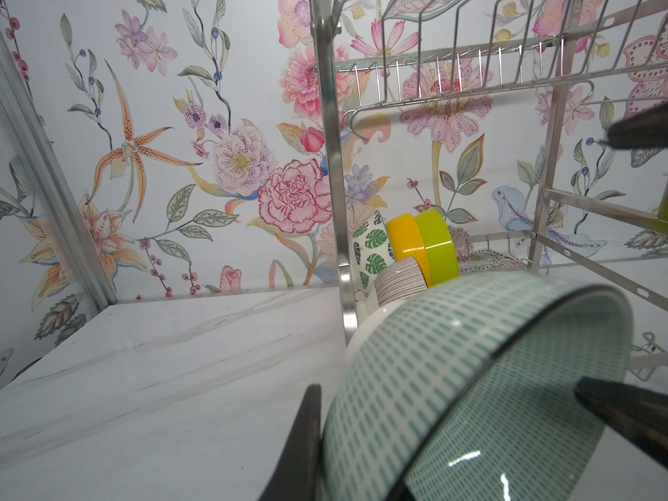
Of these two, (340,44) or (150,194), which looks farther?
(150,194)

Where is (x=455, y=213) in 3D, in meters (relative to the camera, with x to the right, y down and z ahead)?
(0.234, -0.067, 0.539)

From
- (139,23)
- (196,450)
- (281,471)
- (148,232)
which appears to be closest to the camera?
(281,471)

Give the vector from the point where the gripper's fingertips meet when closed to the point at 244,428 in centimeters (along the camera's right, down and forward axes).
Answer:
(-9.4, 12.6, 20.6)

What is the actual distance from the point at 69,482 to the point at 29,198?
468 millimetres

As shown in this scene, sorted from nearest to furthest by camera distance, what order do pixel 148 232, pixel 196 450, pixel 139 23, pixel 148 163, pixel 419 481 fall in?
1. pixel 419 481
2. pixel 196 450
3. pixel 139 23
4. pixel 148 163
5. pixel 148 232

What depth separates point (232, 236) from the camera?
0.567 metres

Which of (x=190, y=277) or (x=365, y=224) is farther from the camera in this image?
(x=190, y=277)

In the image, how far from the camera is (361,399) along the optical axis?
0.066 meters

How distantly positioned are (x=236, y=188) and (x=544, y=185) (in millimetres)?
510

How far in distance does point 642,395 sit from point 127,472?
1.247ft

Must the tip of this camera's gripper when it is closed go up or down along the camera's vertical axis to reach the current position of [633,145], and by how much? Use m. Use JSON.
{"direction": "up", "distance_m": 0.075}

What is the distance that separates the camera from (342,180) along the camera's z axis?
22.9cm

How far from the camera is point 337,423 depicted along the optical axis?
6.9cm

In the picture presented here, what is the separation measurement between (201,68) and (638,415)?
1.928ft

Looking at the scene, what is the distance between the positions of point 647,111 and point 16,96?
752 mm

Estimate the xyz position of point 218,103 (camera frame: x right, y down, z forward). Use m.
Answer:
(-0.200, -0.238, 0.482)

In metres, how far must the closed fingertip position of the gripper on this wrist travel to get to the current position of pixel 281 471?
0.035

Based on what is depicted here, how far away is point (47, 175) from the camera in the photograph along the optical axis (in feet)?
1.645

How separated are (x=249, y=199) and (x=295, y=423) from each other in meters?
0.507

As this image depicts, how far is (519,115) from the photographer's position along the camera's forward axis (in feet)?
1.553

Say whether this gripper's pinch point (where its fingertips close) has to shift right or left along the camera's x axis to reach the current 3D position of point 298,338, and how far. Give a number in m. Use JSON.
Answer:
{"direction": "left", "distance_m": 0.052}

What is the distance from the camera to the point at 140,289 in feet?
2.019

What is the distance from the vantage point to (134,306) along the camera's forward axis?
0.557m

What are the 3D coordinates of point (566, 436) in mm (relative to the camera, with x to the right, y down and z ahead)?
(89, 66, 109)

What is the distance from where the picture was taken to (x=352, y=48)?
0.448m

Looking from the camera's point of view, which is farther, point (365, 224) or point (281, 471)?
point (365, 224)
